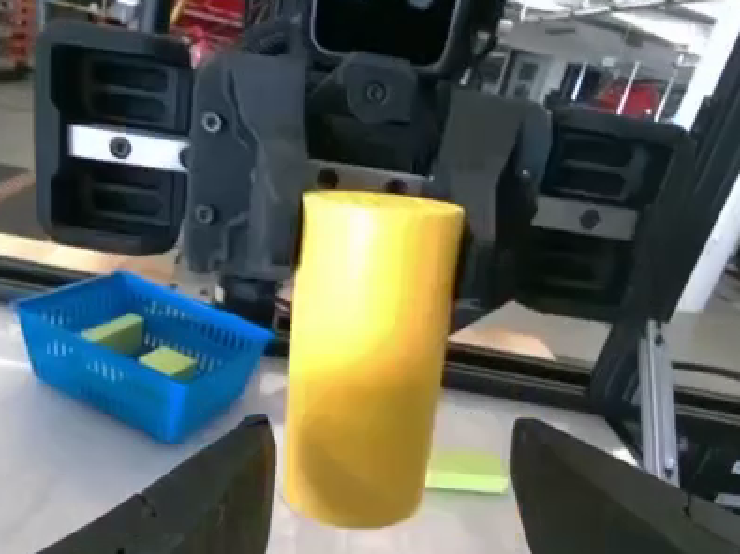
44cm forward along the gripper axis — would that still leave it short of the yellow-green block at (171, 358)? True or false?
False.

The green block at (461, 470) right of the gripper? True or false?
True.

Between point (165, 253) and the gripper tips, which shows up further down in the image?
The gripper tips are further down in the image.

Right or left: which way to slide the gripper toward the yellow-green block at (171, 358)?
My answer: left.

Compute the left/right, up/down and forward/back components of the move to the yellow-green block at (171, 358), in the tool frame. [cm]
Move the gripper 13.6cm left, 11.1cm down and 31.6cm forward.

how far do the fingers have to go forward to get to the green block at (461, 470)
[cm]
Looks like 27.6cm.

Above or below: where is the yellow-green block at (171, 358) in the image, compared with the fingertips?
The yellow-green block at (171, 358) appears above the fingertips in the image.

